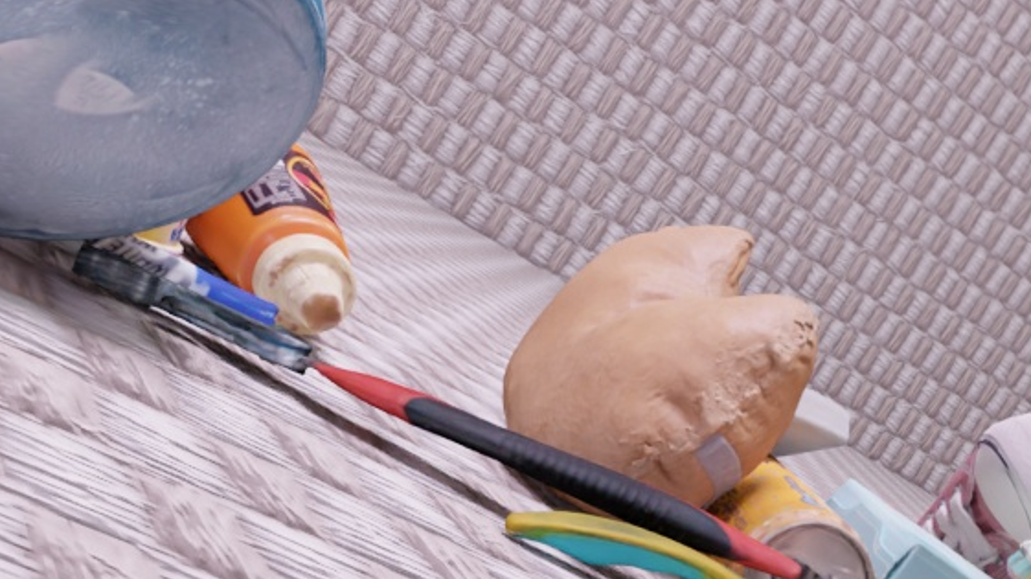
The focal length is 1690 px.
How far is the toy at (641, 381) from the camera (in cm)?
75.5
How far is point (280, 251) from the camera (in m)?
0.705
